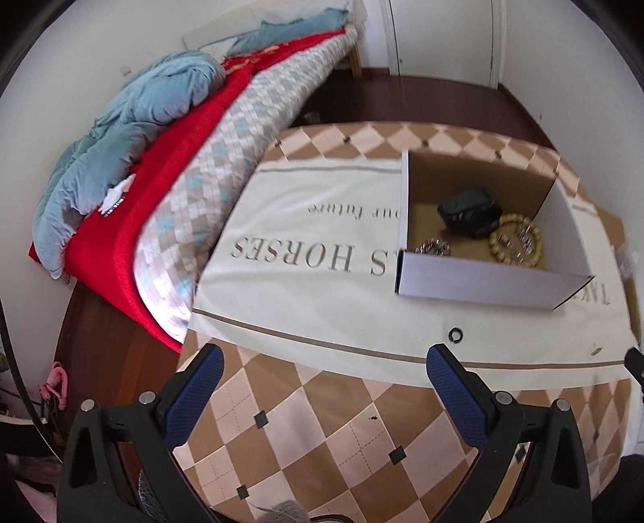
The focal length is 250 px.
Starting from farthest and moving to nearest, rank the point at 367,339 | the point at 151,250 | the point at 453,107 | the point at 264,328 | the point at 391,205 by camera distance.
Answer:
the point at 453,107, the point at 151,250, the point at 391,205, the point at 264,328, the point at 367,339

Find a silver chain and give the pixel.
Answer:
(435,246)

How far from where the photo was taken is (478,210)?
0.192m

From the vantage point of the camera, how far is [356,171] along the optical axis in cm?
30.5

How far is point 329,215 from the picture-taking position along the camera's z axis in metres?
0.276

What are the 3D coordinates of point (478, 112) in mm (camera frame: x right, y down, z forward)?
(966, -1002, 1071)

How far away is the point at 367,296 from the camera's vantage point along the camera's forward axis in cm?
22.2

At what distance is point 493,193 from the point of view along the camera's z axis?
0.697 feet

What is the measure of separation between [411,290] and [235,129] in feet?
1.546

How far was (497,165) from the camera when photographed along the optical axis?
0.598ft

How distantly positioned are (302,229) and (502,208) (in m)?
0.236

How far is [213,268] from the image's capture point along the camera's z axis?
276mm

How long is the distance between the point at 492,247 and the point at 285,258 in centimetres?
22.0

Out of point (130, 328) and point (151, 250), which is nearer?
point (151, 250)

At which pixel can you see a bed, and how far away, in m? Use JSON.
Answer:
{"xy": [169, 169], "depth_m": 0.350}

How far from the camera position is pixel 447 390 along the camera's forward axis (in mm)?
84

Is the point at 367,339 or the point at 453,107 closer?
the point at 367,339

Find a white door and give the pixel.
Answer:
(442,36)

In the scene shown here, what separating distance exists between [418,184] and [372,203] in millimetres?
58

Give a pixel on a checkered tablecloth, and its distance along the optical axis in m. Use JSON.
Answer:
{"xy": [330, 438], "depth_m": 0.169}

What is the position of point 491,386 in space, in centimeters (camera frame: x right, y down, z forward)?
(14.2, 9.6, 15.8)

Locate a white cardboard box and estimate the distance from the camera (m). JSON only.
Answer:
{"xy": [483, 283], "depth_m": 0.162}

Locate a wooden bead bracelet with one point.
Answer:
[514,241]
